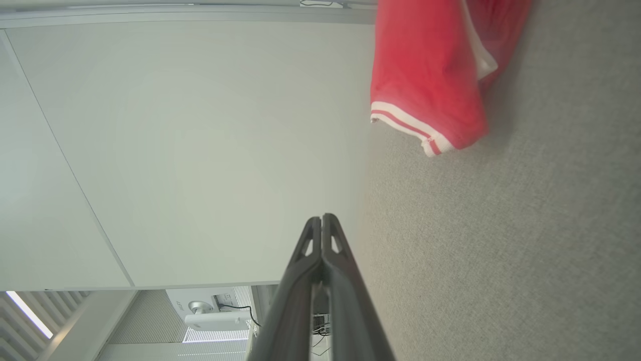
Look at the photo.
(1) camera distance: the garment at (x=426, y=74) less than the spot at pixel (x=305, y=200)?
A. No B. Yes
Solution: B. Yes
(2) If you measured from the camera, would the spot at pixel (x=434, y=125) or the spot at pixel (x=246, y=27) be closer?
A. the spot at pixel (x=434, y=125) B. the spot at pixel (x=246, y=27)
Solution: A. the spot at pixel (x=434, y=125)
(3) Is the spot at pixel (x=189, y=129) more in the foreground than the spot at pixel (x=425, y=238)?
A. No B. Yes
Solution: A. No
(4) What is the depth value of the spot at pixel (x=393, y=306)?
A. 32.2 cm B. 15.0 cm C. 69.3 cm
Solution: A. 32.2 cm
